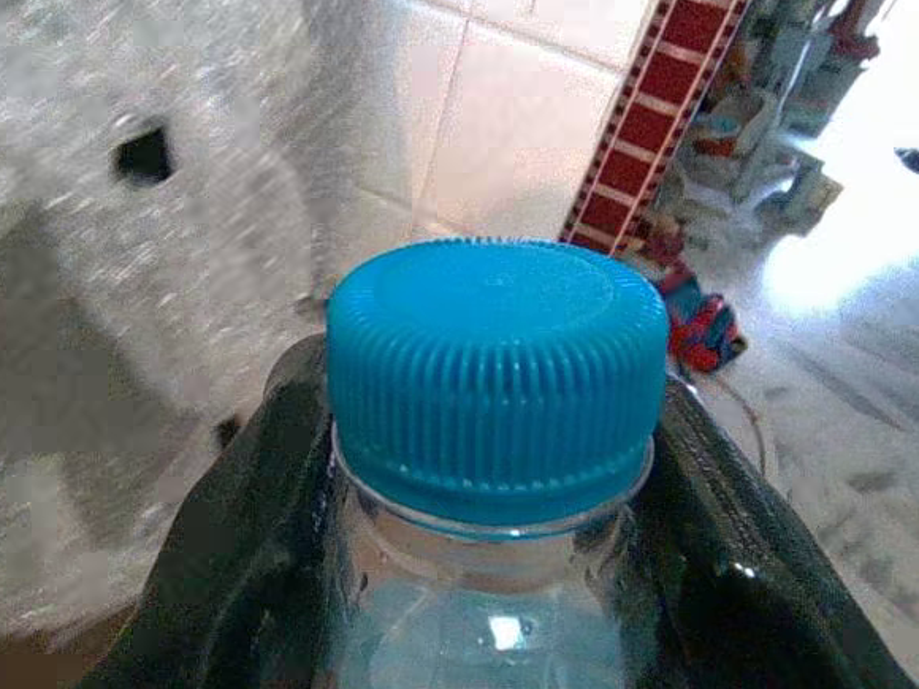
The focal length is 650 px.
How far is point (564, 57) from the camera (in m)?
0.579
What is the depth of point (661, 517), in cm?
6.6
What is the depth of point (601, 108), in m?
0.582
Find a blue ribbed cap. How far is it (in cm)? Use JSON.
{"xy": [498, 365], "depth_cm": 5.5}
